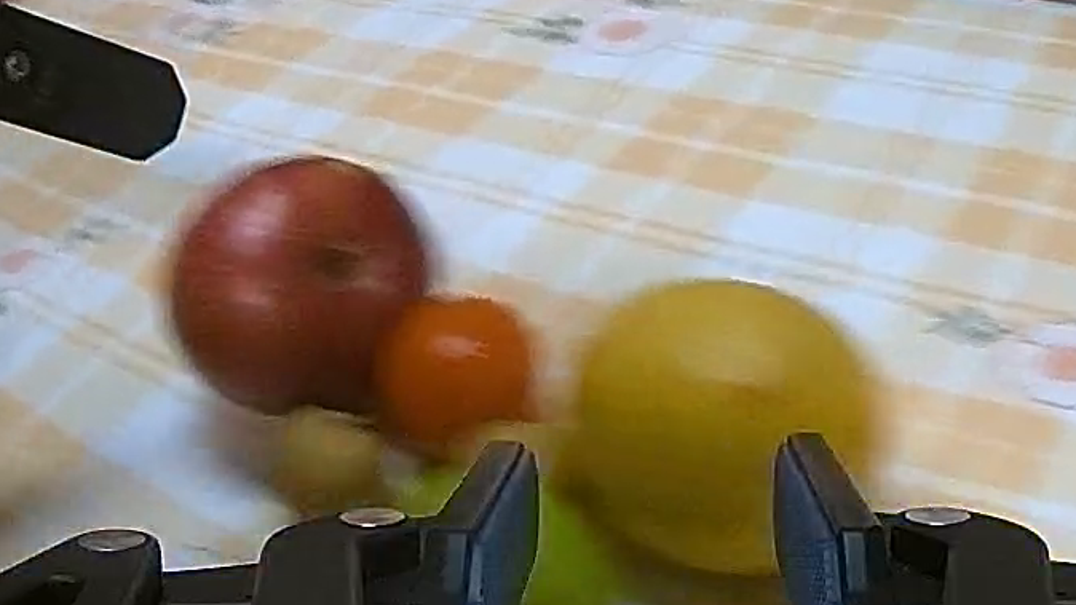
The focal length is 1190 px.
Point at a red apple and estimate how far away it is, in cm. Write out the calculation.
Position in the image: (302, 262)
Endpoints: (232, 399), (356, 165)
Size in the image = √((356 − 232)² + (399 − 165)²) = 265 px
True size ≈ 6.1 cm
Depth = focal length × true size / size in the image = 1190 × 6.1 / 265 = 27.4 cm
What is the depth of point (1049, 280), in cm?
28.6
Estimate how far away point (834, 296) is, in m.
0.29
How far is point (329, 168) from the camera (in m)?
0.27
